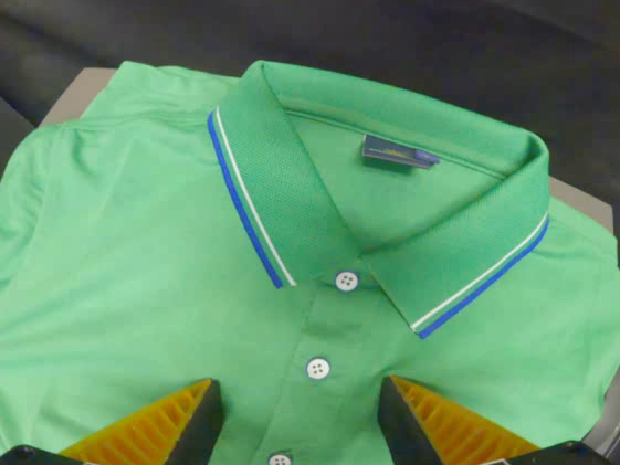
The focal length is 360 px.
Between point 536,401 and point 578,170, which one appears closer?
point 536,401

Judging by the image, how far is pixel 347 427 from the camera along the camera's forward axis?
0.403 ft

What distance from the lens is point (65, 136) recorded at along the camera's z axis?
159mm

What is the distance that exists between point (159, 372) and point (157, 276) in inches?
1.84

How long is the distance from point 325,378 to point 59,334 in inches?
4.81

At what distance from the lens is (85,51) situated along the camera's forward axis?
480 mm

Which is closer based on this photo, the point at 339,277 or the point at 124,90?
the point at 339,277

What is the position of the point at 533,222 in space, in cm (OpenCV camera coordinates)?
(10.2, -0.7, 14.0)

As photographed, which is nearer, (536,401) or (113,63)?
(536,401)

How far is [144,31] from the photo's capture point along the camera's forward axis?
1.487 feet

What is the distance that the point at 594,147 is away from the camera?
0.54m

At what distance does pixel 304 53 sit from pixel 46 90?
22.58 inches

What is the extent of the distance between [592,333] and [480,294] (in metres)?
0.09

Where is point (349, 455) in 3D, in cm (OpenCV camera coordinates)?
(1.7, 10.6, 11.9)

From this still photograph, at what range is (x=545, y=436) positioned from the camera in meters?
0.12

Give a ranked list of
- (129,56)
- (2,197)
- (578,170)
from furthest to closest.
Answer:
(578,170), (129,56), (2,197)

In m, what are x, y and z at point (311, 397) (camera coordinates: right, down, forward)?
(0.001, 0.075, 0.127)

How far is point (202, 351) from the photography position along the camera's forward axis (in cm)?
13.1

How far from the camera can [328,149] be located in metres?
0.17

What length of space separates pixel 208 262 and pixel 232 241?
14 millimetres

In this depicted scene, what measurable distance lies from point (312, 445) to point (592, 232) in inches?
8.08

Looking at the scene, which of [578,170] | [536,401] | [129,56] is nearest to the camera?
[536,401]

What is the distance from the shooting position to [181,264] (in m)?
0.14
